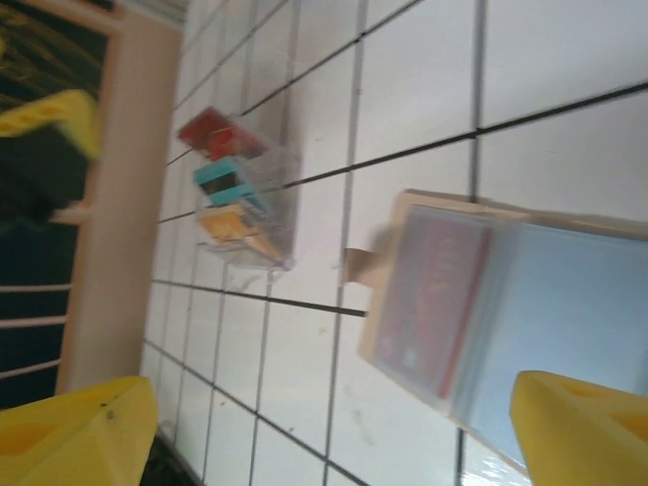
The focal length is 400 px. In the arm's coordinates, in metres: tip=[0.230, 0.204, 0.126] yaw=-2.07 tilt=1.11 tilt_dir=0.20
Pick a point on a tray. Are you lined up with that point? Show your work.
Tray: pixel (277, 218)
Spot straight below the gripper: (560, 379)
Error right in the image ≈ -0.194 m
Error up in the image ≈ 0.126 m
Image right, in the arm's axes = (cos(yaw), sin(yaw)) = (cos(-2.07), sin(-2.07)) = (-0.479, -0.878)
Image up, in the arm's axes = (-sin(yaw), cos(yaw)) = (0.878, -0.479)
Move = error right × image right + error up × image up = -0.194 × (-0.479, -0.878) + 0.126 × (0.878, -0.479) = (0.204, 0.110) m
Target = tip + move = (0.230, 0.204) + (0.204, 0.110) = (0.434, 0.314) m
Distance to move = √(0.204² + 0.110²) = 0.232 m
Lined up (within 0.02 m)? 0.232 ≥ 0.02, so no
